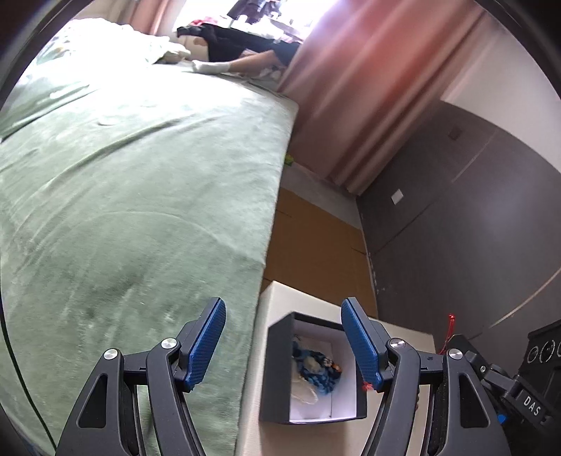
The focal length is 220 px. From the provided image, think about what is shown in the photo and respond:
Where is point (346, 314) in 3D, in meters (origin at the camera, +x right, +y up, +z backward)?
(0.034, -0.038, -0.107)

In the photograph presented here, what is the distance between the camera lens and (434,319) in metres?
0.706

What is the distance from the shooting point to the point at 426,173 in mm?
1049

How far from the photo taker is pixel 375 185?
5.039ft

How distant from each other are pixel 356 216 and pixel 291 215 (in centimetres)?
64.3

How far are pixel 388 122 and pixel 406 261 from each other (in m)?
0.949

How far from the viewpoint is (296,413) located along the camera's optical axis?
189 mm

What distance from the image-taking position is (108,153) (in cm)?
27.3

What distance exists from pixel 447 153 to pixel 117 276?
4.842 ft

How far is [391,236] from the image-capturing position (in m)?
1.187

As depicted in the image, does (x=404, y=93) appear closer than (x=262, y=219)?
No

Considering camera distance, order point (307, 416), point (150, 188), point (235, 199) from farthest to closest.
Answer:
1. point (235, 199)
2. point (150, 188)
3. point (307, 416)

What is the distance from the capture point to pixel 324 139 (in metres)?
1.374

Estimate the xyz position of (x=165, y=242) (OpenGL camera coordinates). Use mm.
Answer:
(-149, 2, -247)

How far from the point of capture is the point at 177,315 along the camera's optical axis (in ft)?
0.670

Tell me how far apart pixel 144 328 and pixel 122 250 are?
98 mm

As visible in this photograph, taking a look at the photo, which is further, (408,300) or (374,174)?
(374,174)

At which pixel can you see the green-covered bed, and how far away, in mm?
(140, 196), 264 mm
